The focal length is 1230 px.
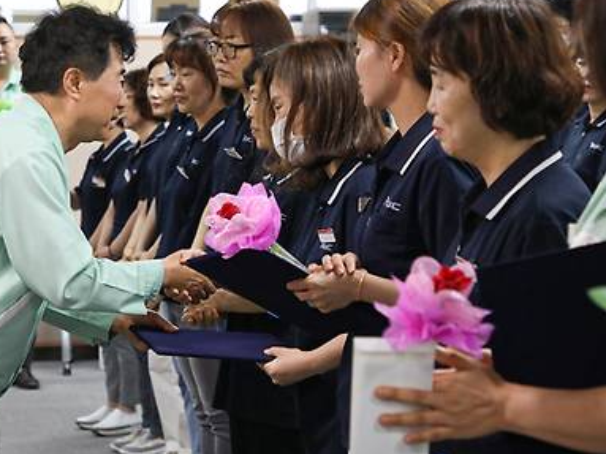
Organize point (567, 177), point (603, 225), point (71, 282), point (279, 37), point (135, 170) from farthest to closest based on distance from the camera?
1. point (135, 170)
2. point (279, 37)
3. point (71, 282)
4. point (567, 177)
5. point (603, 225)

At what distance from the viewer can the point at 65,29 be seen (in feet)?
8.67

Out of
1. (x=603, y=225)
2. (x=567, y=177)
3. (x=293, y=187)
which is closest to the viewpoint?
(x=603, y=225)

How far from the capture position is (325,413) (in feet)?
8.26

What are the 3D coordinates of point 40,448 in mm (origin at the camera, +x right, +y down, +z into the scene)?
(-1193, 1007, 5529)

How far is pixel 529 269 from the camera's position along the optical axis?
4.15 feet

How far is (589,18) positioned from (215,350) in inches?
56.2

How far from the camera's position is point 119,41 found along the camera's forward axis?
2711mm

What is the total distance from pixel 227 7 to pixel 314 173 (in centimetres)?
140

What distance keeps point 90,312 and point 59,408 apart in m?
3.94

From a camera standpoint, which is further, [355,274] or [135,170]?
[135,170]

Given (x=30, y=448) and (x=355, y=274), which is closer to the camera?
(x=355, y=274)

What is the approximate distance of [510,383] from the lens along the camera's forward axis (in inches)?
50.7

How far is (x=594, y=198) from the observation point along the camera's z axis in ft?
4.71

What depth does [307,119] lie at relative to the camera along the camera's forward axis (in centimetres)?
279

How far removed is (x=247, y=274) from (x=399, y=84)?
1.63 feet

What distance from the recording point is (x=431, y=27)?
1944mm

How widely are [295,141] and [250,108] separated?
2.40ft

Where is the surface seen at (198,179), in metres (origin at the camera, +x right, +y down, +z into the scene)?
(-0.37, -0.17, 4.32)

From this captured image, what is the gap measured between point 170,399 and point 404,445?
3.78m

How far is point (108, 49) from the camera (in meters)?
2.67

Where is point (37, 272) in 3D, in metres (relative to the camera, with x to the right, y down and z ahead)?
(-0.52, 0.09, 2.38)

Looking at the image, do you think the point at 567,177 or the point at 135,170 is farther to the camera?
the point at 135,170
